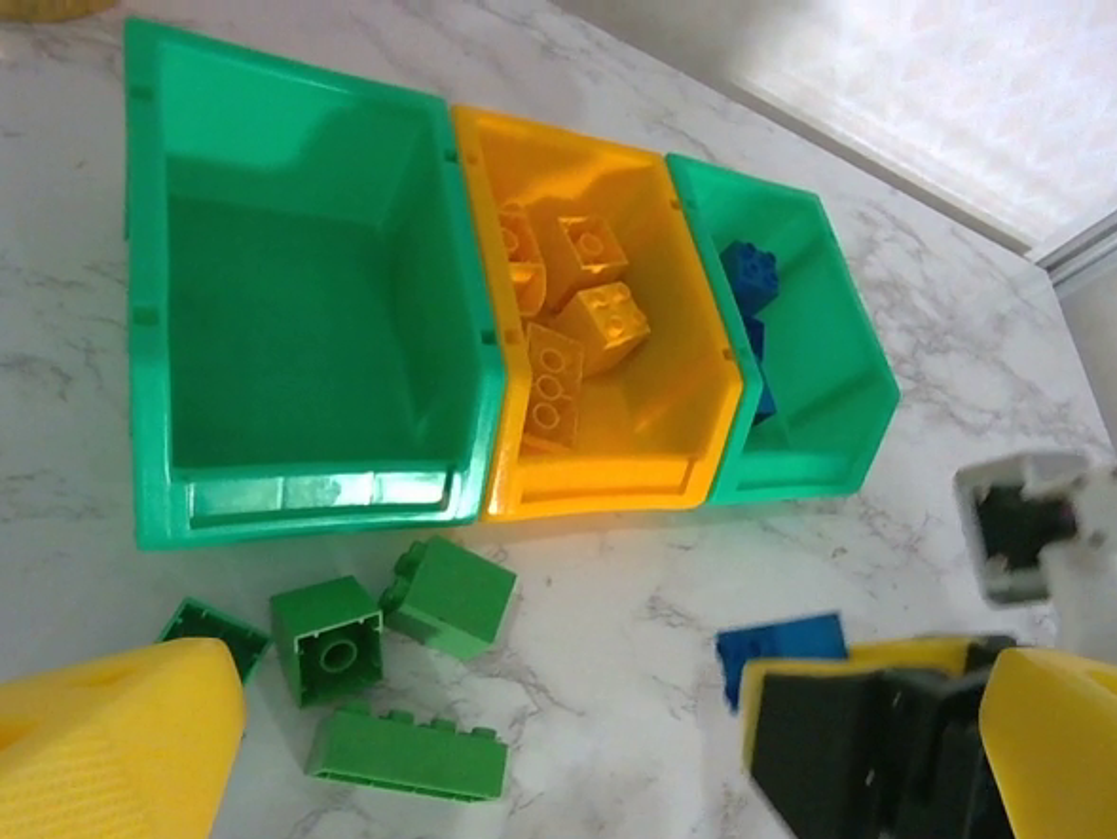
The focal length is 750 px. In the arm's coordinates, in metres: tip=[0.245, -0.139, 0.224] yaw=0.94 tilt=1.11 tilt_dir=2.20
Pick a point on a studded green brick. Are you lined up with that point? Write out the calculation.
Studded green brick: pixel (448, 596)
Where the gripper would land if lowered vertically: (288, 791)
Gap right in the image ≈ 0.039 m
Gap up in the image ≈ 0.068 m
Image right, in the arm's axes = (cos(yaw), sin(yaw)) = (cos(0.94), sin(0.94)) = (0.590, 0.808)
Image up, in the arm's axes = (-sin(yaw), cos(yaw)) = (-0.808, 0.590)
Move = gap right × image right + gap up × image up = 0.039 × (0.590, 0.808) + 0.068 × (-0.808, 0.590) = (-0.032, 0.072) m
Target = tip + move = (0.245, -0.139) + (-0.032, 0.072) = (0.213, -0.067) m
Distance to move = √((-0.032)² + 0.072²) = 0.079 m
Lined up (within 0.02 m)? 0.079 ≥ 0.02, so no
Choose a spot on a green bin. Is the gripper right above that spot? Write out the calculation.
Green bin: pixel (317, 374)
Where the gripper would land if lowered vertically: (288, 791)
Gap right in the image ≈ -0.022 m, ignoring height (the point only appears right of the landing spot because of the viewpoint)
Gap up in the image ≈ 0.164 m
Image right, in the arm's axes = (cos(yaw), sin(yaw)) = (cos(0.94), sin(0.94)) = (0.590, 0.808)
Image up, in the arm's axes = (-sin(yaw), cos(yaw)) = (-0.808, 0.590)
Move = gap right × image right + gap up × image up = -0.022 × (0.590, 0.808) + 0.164 × (-0.808, 0.590) = (-0.145, 0.079) m
Target = tip + move = (0.245, -0.139) + (-0.145, 0.079) = (0.100, -0.060) m
Distance to move = √((-0.145)² + 0.079²) = 0.165 m
Lined up (within 0.02 m)? 0.165 ≥ 0.02, so no
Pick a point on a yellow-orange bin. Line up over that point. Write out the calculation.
Yellow-orange bin: pixel (655, 416)
Where the gripper would land if lowered vertically: (288, 791)
Gap right in the image ≈ 0.137 m
Gap up in the image ≈ 0.182 m
Image right, in the arm's axes = (cos(yaw), sin(yaw)) = (cos(0.94), sin(0.94)) = (0.590, 0.808)
Image up, in the arm's axes = (-sin(yaw), cos(yaw)) = (-0.808, 0.590)
Move = gap right × image right + gap up × image up = 0.137 × (0.590, 0.808) + 0.182 × (-0.808, 0.590) = (-0.066, 0.218) m
Target = tip + move = (0.245, -0.139) + (-0.066, 0.218) = (0.179, 0.079) m
Distance to move = √((-0.066)² + 0.218²) = 0.228 m
Lined up before moving (within 0.02 m)? 0.228 ≥ 0.02, so no
